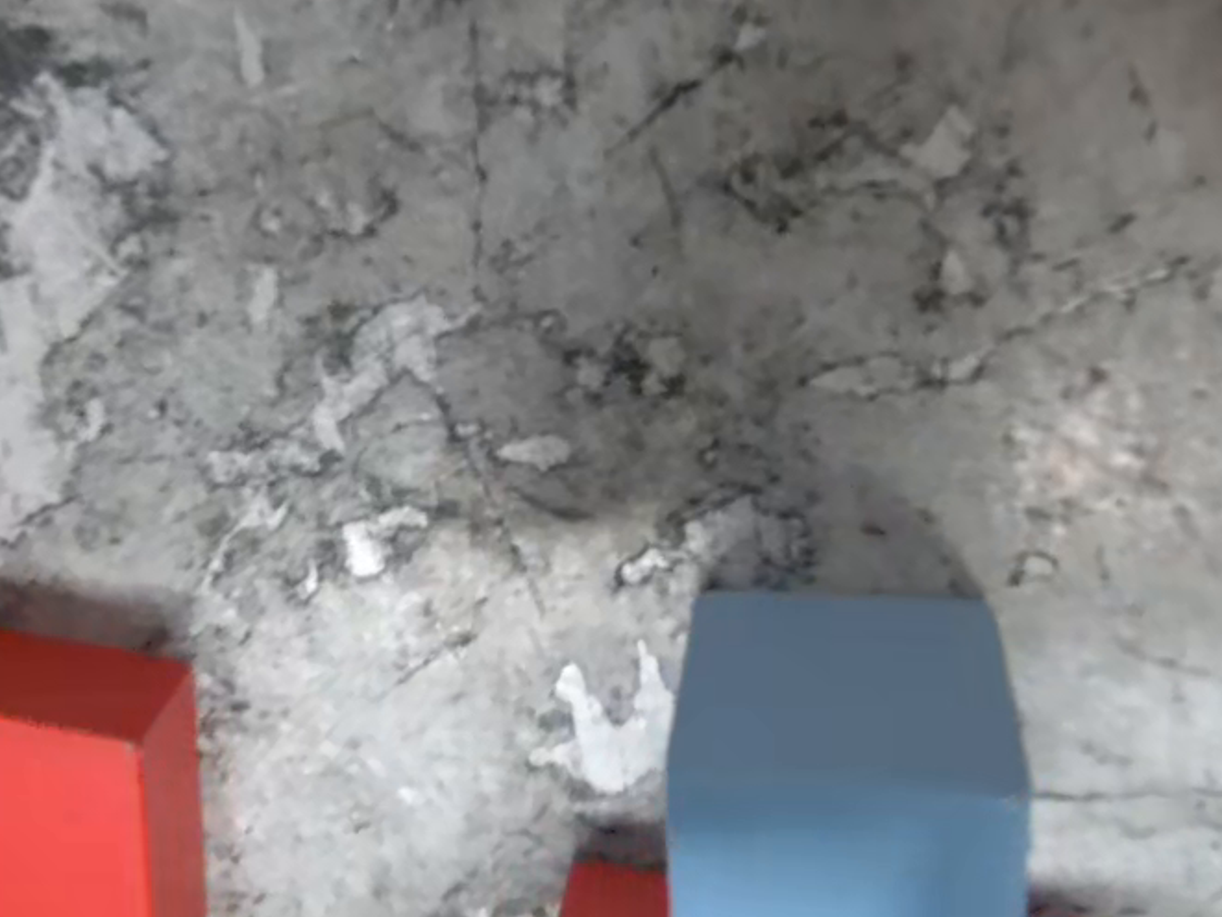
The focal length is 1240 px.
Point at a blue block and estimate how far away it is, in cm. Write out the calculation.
Location: (847, 760)
Edge pixels: (667, 838), (1028, 847)
Apparent size = sqrt((1028 - 667)^2 + (847 - 838)^2) = 361 px
True size ≈ 2.9 cm
Distance = focal length * true size / apparent size = 1240 * 2.9 / 361 = 10.0 cm
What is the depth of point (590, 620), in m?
0.134
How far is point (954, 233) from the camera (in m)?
0.113
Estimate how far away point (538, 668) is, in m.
0.137
